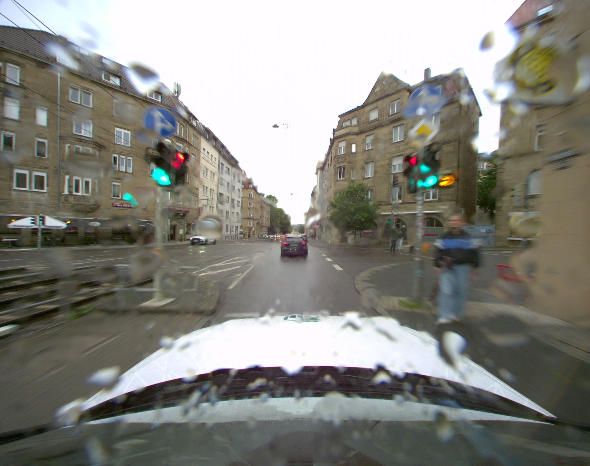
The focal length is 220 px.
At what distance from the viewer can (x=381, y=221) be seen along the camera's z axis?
87.1 feet

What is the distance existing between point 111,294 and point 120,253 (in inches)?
483

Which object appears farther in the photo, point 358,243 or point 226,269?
point 358,243

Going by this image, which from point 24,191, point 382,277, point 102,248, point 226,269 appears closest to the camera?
point 382,277

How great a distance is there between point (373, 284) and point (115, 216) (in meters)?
33.0

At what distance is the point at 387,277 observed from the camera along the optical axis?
22.5 ft

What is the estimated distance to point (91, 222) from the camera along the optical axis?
23183 millimetres

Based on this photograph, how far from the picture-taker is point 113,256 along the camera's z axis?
13.8 metres

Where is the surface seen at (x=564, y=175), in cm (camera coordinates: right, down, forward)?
(419, -88, 348)

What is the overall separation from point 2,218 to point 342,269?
3348 cm

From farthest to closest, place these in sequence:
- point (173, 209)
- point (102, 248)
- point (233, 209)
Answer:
point (233, 209) > point (173, 209) > point (102, 248)

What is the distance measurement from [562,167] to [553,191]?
39 centimetres

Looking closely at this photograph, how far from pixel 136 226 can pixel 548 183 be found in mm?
31830

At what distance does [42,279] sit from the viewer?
7666 mm

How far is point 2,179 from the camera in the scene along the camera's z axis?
2131cm

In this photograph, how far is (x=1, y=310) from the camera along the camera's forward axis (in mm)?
4666

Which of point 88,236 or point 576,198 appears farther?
point 88,236

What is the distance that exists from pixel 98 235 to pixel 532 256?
118ft

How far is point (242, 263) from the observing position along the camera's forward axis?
11.1 meters

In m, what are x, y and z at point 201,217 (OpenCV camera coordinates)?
(-18.03, -2.60, 40.59)

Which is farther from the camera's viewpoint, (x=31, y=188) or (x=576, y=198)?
(x=31, y=188)

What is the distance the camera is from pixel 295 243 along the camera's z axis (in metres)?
13.8

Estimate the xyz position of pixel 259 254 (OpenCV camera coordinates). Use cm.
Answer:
(-291, 161, 1603)
